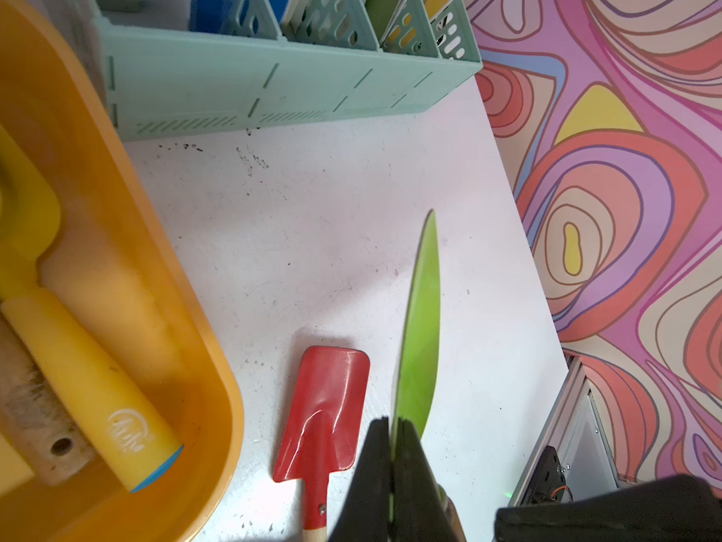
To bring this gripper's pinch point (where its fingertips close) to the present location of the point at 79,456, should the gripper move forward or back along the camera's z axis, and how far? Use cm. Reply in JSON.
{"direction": "forward", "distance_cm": 6.1}

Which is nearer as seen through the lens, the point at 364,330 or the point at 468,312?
the point at 364,330

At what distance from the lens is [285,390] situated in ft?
0.792

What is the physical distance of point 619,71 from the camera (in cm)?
39.3

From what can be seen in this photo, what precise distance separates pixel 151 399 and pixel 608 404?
74.6 cm

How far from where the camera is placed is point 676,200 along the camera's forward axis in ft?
1.285

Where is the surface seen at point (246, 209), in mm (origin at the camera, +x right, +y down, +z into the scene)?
(-87, -44, 241)

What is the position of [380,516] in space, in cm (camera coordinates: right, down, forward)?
(0.4, 4.5, 6.0)

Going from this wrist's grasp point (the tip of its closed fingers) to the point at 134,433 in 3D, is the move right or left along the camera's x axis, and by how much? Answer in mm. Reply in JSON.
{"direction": "left", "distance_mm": 115}

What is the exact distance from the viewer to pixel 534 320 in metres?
0.485

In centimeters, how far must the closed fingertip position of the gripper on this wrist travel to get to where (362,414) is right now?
18.0

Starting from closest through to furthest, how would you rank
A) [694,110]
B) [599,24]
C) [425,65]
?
[425,65]
[694,110]
[599,24]

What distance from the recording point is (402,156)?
0.352 meters

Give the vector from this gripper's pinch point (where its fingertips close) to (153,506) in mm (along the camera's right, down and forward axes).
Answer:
(-112, 61, 68)

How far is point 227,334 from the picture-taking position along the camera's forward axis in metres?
0.222

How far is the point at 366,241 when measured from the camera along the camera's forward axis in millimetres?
304

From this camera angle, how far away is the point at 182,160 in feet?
0.723

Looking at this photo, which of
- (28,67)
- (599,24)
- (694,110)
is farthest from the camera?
(599,24)

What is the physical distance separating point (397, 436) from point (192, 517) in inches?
4.86

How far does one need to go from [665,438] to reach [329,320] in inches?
26.90

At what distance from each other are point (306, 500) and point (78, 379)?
0.166 meters

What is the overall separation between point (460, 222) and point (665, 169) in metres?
0.307

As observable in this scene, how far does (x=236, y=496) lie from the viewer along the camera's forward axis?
0.213 m

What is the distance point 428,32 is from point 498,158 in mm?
280

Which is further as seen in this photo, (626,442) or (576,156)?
(626,442)

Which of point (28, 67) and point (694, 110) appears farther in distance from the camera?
point (694, 110)

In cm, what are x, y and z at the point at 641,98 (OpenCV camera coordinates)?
(39.3, -22.6, 38.4)
